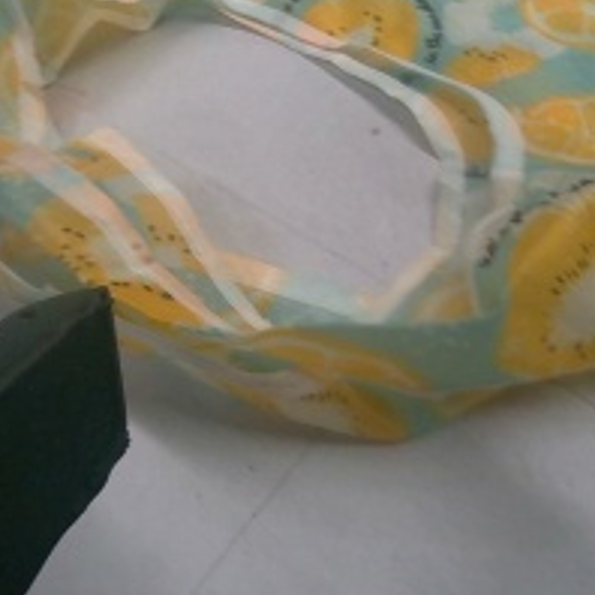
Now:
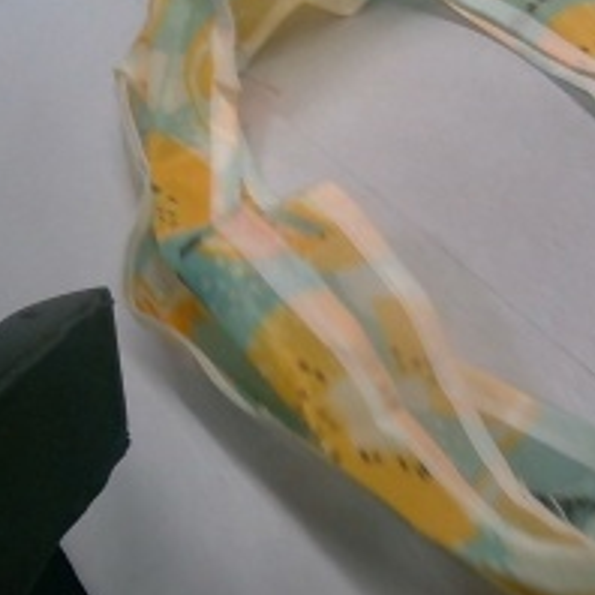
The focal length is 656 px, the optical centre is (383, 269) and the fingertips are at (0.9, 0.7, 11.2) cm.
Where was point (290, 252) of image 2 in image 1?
[65, 166]
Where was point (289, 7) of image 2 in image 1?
[88, 25]
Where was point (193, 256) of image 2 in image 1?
out of view
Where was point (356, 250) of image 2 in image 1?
[123, 167]
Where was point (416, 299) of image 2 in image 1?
[172, 196]
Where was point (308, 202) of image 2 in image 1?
[86, 140]
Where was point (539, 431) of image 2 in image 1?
[286, 291]
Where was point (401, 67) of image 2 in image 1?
[187, 64]
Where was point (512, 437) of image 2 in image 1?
[265, 298]
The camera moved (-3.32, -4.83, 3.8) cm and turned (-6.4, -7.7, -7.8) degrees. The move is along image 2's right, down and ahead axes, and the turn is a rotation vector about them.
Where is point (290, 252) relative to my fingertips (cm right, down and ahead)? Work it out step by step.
Same point in image 1: (65, 166)
Lens distortion: small
Without the rotation = (65, 166) rotated by (6.4, 7.7, 7.8) degrees = (182, 61)
Shift in y = 61 - 252 = -191 px
Pixels from centre = 61 - 269 = -208 px
Depth = (focal length * move down - pixels from centre * move ahead) / shift = (656 * (-4.83) - (-208) * 3.8) / (-191) = (-3168.48 - (-790.4)) / (-191) = -2378.08 / (-191) = 12.5 cm
Right of the camera = (x - centre x) * depth / focal length = (290 - 383) * 12.5 / 656 = -1.8 cm
Down from the camera = (y - centre y) * depth / focal length = (252 - 269) * 12.5 / 656 = -0.3 cm
From the fingertips = (right, down, depth) - fingertips = (-1.8, -0.3, 12.5) - (0.9, 0.7, 11.2) = (-2.7, -1.0, 1.3) cm
Between the fingers? no
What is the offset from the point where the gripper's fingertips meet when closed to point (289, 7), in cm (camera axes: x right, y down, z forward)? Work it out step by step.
Same point in image 1: (88, 25)
Lens distortion: small
Without the rotation = (88, 25) rotated by (6.4, 7.7, 7.8) degrees = (216, -81)
Shift in y = -81 - 7 = -88 px
Pixels from centre = -81 - 269 = -350 px
Depth = (focal length * move down - pixels from centre * move ahead) / shift = (656 * (-4.83) - (-350) * 3.8) / (-88) = (-3168.48 - (-1330)) / (-88) = -1838.48 / (-88) = 20.9 cm
Right of the camera = (x - centre x) * depth / focal length = (289 - 383) * 20.9 / 656 = -3.0 cm
Down from the camera = (y - centre y) * depth / focal length = (7 - 269) * 20.9 / 656 = -8.3 cm
From the fingertips = (right, down, depth) - fingertips = (-3.0, -8.3, 20.9) - (0.9, 0.7, 11.2) = (-3.9, -9.0, 9.7) cm
Between the fingers? no
